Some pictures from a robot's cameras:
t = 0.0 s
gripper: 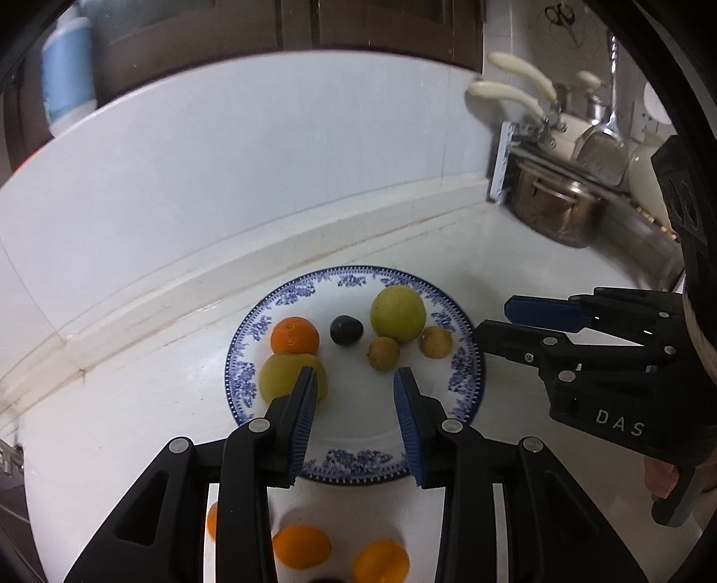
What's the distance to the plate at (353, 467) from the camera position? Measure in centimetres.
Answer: About 15.6 centimeters from the camera.
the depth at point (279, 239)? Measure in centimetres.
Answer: That's 29.0 centimeters.
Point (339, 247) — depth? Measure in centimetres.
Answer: Roughly 34.2 centimeters.
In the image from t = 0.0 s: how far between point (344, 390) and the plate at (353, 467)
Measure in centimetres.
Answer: I get 6.3 centimeters.
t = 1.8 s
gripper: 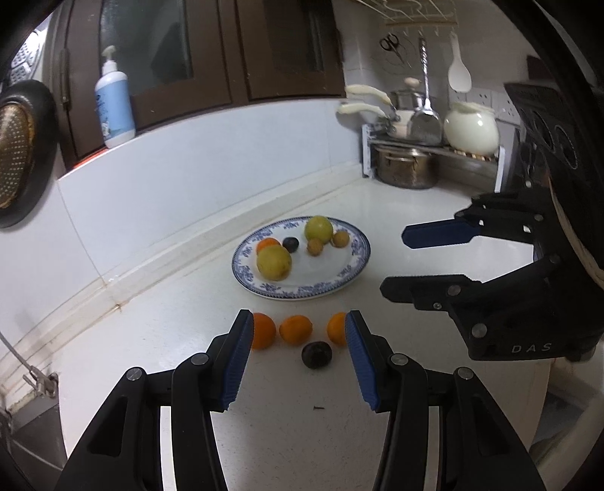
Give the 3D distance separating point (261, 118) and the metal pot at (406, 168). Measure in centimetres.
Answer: Close to 38.0 centimeters.
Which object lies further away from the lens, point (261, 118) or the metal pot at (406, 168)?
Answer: Looks like the metal pot at (406, 168).
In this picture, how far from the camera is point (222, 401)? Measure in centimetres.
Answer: About 5.8 centimeters from the camera.
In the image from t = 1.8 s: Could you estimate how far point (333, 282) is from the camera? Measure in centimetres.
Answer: 29.5 centimeters from the camera.
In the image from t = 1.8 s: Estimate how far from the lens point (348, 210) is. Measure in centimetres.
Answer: Roughly 48.8 centimeters from the viewpoint.
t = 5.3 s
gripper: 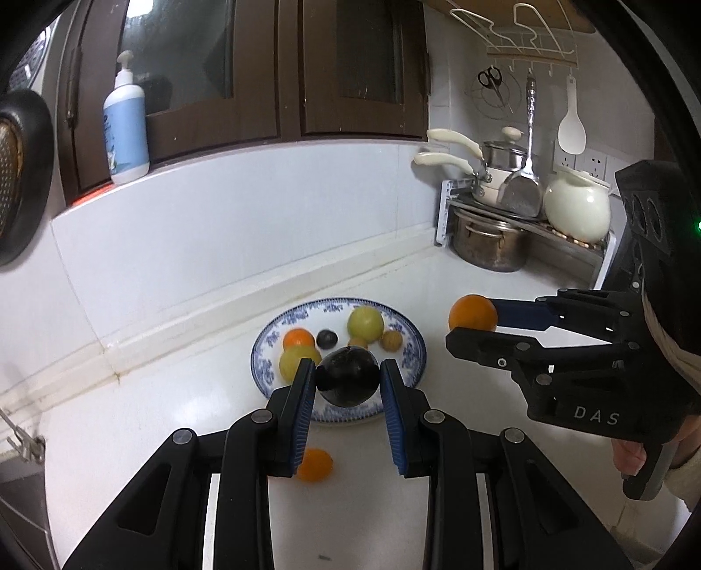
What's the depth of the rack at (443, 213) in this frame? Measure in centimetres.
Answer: It's about 56.4 centimeters away.
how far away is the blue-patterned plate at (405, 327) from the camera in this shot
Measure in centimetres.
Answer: 35.9 centimeters.
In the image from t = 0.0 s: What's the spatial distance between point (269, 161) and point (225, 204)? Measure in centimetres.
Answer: Just about 6.1 centimeters.
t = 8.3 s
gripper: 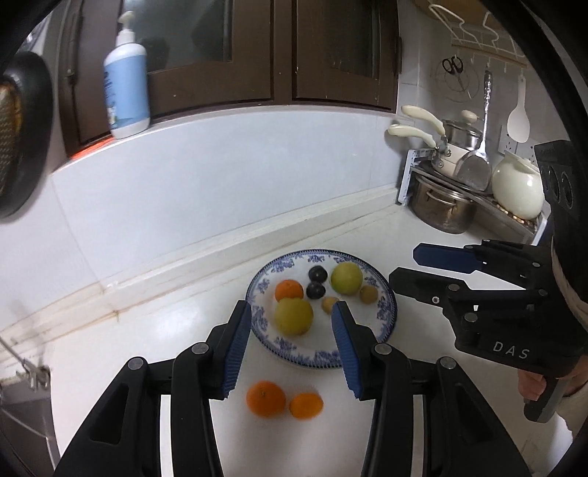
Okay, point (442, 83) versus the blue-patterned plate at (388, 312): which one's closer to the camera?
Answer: That would be the blue-patterned plate at (388, 312).
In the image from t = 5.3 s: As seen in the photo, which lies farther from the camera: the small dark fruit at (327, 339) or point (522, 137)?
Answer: Farther: point (522, 137)
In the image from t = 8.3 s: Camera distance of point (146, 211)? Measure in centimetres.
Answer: I'd say 26.1 centimeters.
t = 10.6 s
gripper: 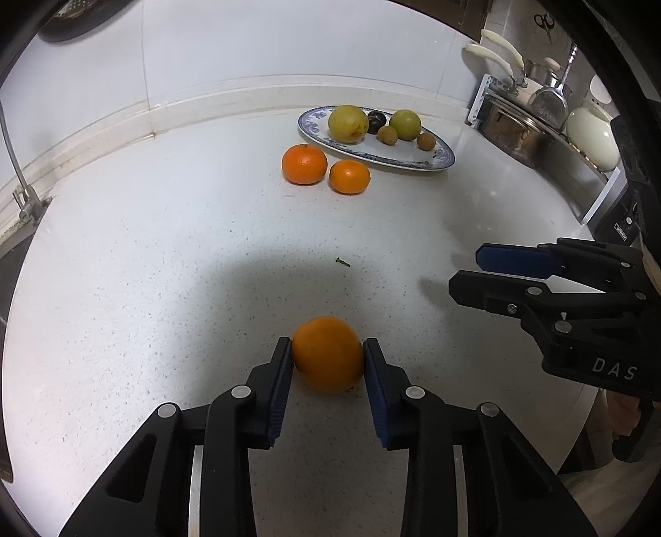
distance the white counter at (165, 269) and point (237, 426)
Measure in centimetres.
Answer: About 12.8 centimeters, straight-line.
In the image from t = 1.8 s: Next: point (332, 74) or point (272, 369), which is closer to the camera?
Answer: Point (272, 369), it seems.
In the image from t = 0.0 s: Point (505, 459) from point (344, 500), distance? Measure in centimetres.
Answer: Straight line: 13.0 centimeters.
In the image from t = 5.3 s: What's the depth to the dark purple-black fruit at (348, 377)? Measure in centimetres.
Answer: 10.8 centimeters, roughly.
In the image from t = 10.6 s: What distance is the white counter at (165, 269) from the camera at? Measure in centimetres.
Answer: Its depth is about 14.6 centimeters.
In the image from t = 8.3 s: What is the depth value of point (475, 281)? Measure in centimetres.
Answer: Around 33.6 centimeters.
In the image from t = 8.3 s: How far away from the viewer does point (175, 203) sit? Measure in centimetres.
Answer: It's roughly 28.2 centimeters from the lens.
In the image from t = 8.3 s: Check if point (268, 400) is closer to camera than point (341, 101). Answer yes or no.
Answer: yes
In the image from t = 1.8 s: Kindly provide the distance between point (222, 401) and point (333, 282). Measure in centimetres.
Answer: Roughly 24.6 centimeters in a straight line.
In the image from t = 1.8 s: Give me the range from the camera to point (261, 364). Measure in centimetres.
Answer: Estimated at 22.2 centimeters.
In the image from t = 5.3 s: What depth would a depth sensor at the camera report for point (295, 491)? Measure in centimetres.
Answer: The camera is 18.9 centimeters from point (295, 491).
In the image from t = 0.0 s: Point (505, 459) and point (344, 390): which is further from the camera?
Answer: Point (344, 390), by depth.
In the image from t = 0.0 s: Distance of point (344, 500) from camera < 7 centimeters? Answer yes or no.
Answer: no
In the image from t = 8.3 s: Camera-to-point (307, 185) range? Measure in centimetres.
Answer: Around 40.0 centimeters.
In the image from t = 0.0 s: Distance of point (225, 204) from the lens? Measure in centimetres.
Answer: Roughly 24.1 centimeters from the viewpoint.
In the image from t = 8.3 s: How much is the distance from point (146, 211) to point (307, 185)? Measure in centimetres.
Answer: Best guess: 27.5 centimeters.
